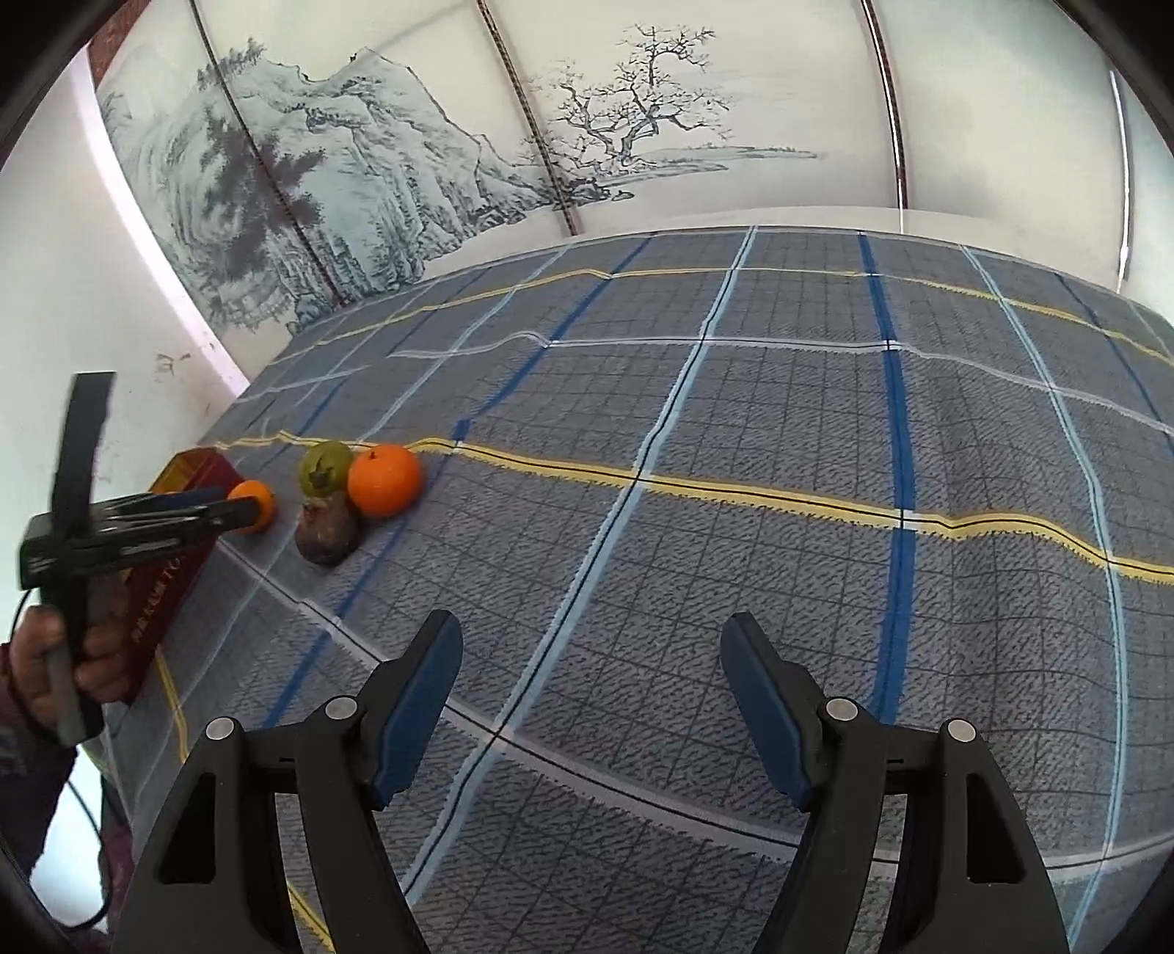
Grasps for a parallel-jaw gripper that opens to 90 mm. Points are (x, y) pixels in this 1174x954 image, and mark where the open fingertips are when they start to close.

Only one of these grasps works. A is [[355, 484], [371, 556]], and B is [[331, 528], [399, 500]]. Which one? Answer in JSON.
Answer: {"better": "A", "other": "too_narrow"}

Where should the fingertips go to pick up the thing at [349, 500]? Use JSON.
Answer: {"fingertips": [[302, 569], [431, 461]]}

